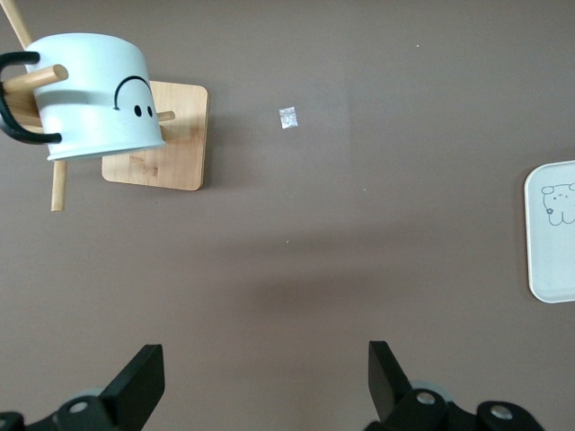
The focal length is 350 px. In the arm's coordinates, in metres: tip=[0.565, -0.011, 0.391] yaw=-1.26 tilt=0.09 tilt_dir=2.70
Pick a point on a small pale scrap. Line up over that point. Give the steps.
Small pale scrap: at (287, 118)
Going straight down, the gripper lands at: (300, 219)
Offset right in the image ≈ -0.017 m
Offset up in the image ≈ 0.157 m
Image right, in the arm's axes = (cos(yaw), sin(yaw)) = (cos(-1.26), sin(-1.26)) = (0.306, -0.952)
Image up, in the arm's axes = (-sin(yaw), cos(yaw)) = (0.952, 0.306)
Move = offset right × image right + offset up × image up = -0.017 × (0.306, -0.952) + 0.157 × (0.952, 0.306) = (0.144, 0.064) m
New position = tip + move = (0.565, -0.011) + (0.144, 0.064) = (0.709, 0.053) m
Distance to move = √(0.144² + 0.064²) = 0.158 m
Lined up already (within 0.02 m)? 0.158 ≥ 0.02, so no
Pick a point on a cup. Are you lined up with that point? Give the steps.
Cup: at (94, 94)
Going straight down, the gripper lands at: (300, 219)
Offset right in the image ≈ -0.144 m
Offset up in the image ≈ 0.142 m
Image right, in the arm's axes = (cos(yaw), sin(yaw)) = (cos(-1.26), sin(-1.26)) = (0.306, -0.952)
Image up, in the arm's axes = (-sin(yaw), cos(yaw)) = (0.952, 0.306)
Move = offset right × image right + offset up × image up = -0.144 × (0.306, -0.952) + 0.142 × (0.952, 0.306) = (0.091, 0.181) m
New position = tip + move = (0.565, -0.011) + (0.091, 0.181) = (0.656, 0.170) m
Distance to move = √(0.091² + 0.181²) = 0.203 m
Lined up (within 0.02 m)? 0.203 ≥ 0.02, so no
